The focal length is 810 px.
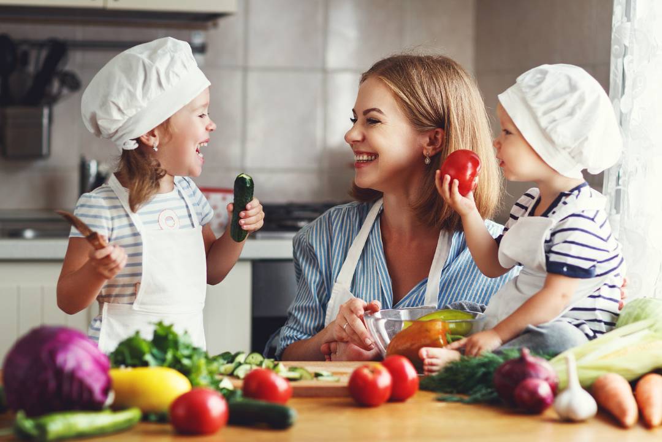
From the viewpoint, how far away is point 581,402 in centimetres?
110

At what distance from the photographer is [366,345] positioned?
5.11ft

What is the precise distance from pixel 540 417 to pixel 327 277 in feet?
2.75

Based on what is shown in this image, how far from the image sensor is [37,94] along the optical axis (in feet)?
10.1

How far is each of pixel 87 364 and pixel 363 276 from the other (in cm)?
95

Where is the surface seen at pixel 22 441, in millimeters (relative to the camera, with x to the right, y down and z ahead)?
(-375, 268, 985)

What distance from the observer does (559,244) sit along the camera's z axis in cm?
130

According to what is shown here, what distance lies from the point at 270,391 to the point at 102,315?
58 centimetres

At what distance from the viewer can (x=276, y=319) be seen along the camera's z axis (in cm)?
279

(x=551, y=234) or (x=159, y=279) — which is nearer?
(x=551, y=234)

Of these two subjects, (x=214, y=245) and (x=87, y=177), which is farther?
(x=87, y=177)

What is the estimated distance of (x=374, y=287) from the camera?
184cm

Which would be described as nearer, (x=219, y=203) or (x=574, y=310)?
(x=574, y=310)

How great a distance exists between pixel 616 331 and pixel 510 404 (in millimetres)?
235

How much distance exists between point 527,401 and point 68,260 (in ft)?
2.89

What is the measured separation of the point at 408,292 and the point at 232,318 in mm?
1042

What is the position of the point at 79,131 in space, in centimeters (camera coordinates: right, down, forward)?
(-101, -36, 326)

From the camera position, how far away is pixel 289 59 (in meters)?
3.43

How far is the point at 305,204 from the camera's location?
10.5 ft

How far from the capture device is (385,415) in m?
1.13

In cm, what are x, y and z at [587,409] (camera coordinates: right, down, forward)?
(35, 26, 111)

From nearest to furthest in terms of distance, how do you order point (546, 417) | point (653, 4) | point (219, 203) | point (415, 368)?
point (546, 417) → point (415, 368) → point (653, 4) → point (219, 203)

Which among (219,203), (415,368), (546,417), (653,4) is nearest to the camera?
(546,417)
